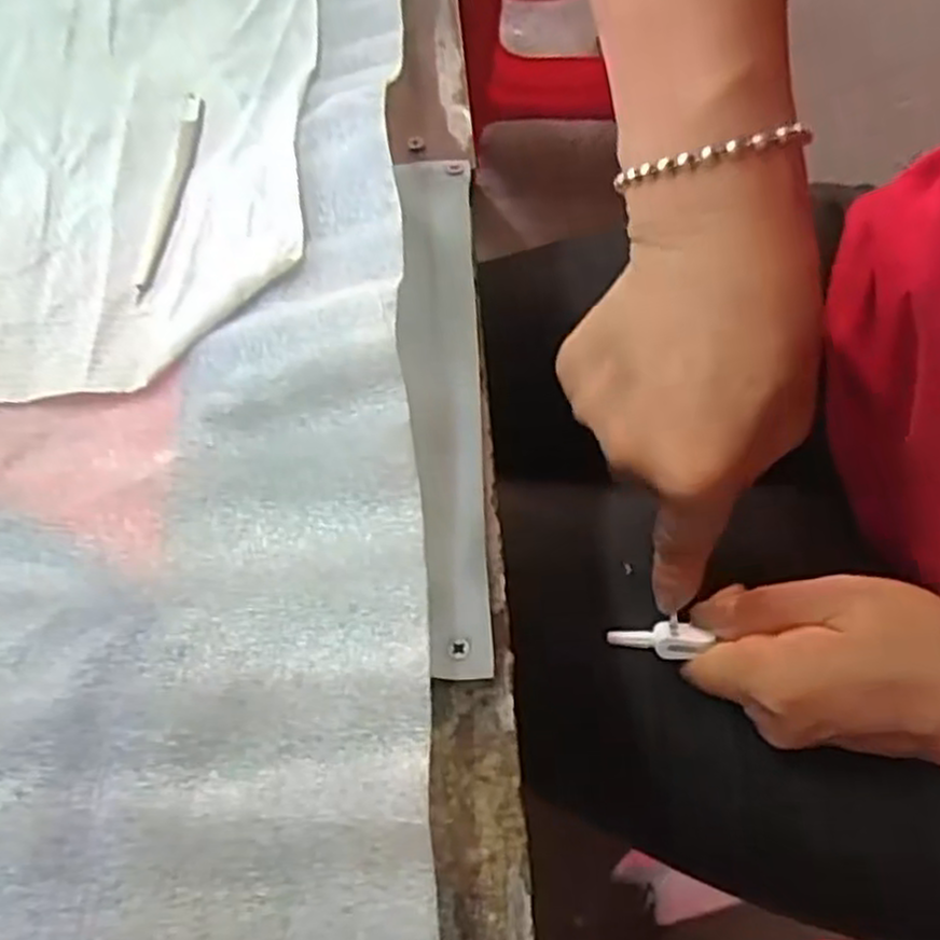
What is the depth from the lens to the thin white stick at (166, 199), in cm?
31.7
